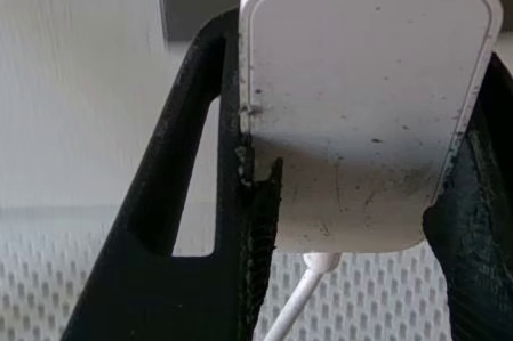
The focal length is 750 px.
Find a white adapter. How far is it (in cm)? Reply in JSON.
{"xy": [371, 8], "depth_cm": 8.4}
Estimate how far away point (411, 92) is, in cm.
9.2
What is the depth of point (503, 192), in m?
0.088
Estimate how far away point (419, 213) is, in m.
0.109
